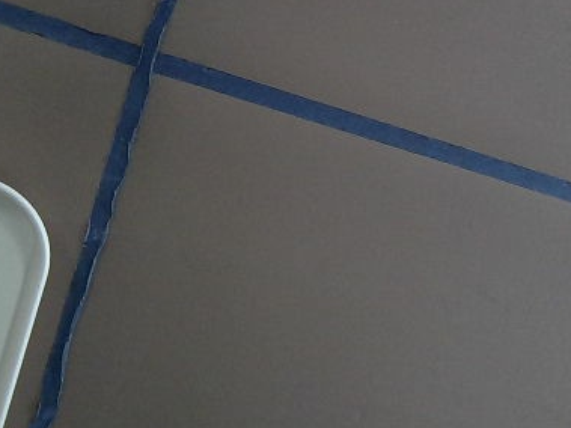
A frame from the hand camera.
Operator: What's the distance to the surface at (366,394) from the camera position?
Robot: 337 mm
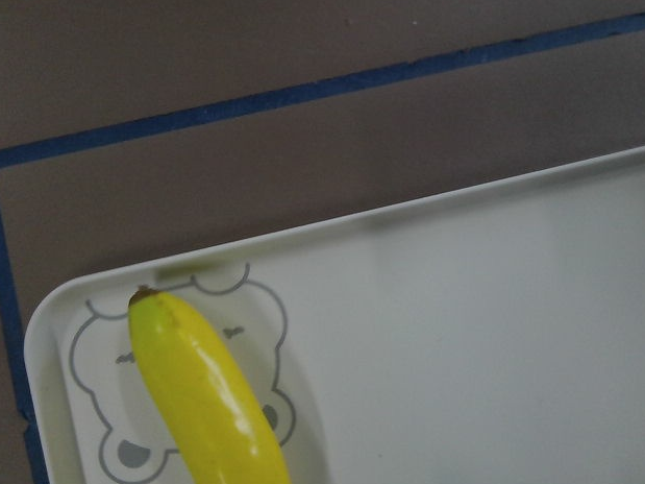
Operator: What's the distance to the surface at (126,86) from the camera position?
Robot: 262 mm
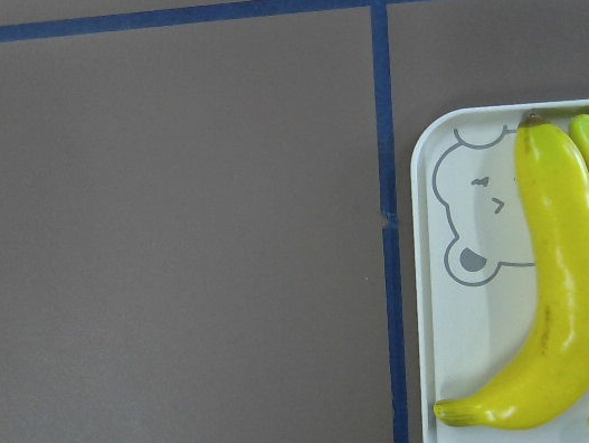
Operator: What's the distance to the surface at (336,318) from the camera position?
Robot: 342 mm
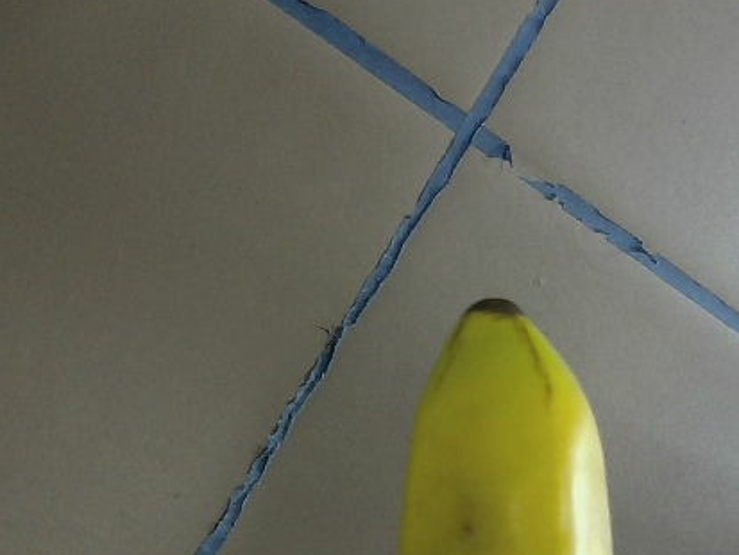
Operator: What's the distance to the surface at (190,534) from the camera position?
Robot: 383 mm
